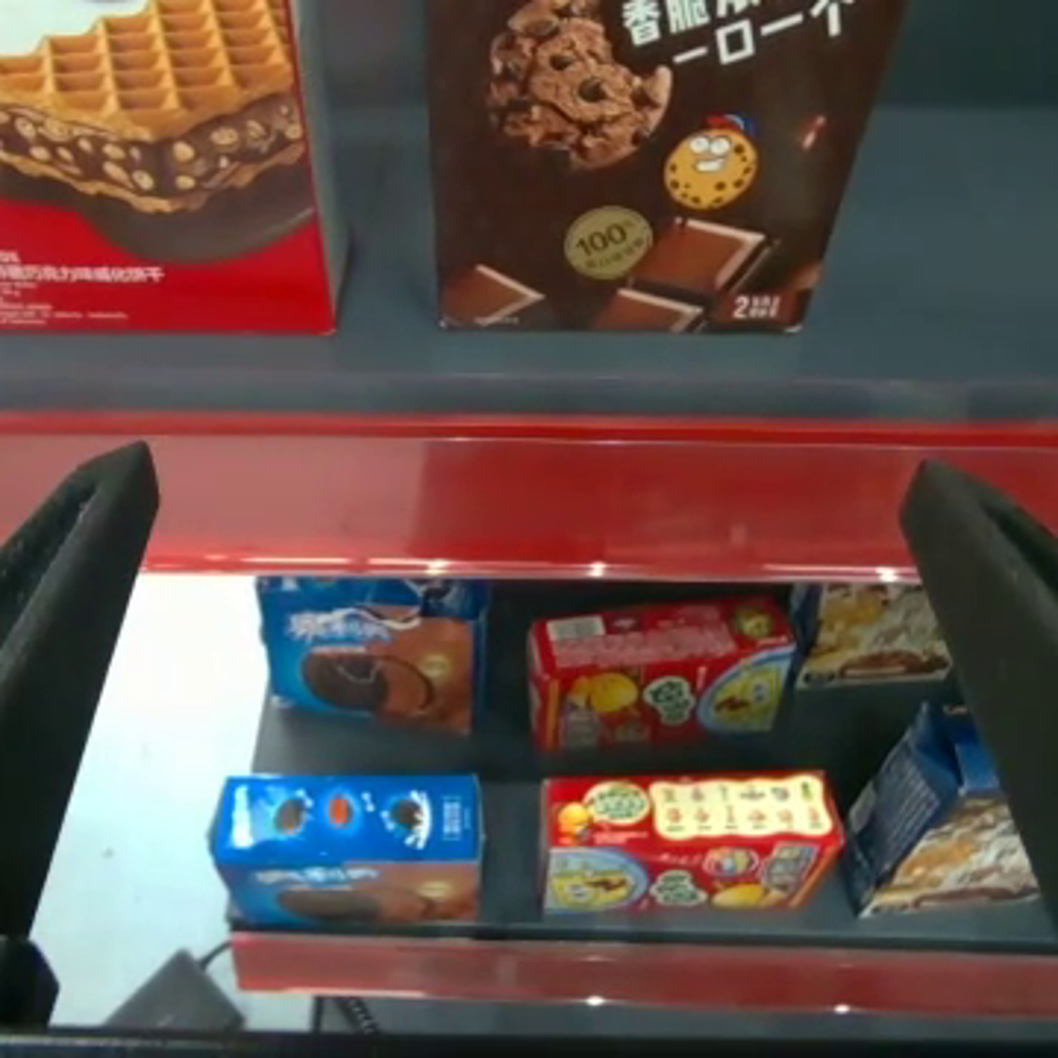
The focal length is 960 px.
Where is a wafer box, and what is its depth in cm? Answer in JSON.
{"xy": [95, 136], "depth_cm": 20.3}
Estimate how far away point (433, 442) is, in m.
0.229
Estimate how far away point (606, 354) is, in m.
0.235
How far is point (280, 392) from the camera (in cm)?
23.1
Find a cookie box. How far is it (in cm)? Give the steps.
Location: (345, 850)
Edges: (213, 850), (480, 850)
Span in the image = 480 − 213 = 267 px
Real span ≈ 13.4 cm
Distance = focal length × real span ÷ span in the image = 960 × 13.4 ÷ 267 = 48.2 cm
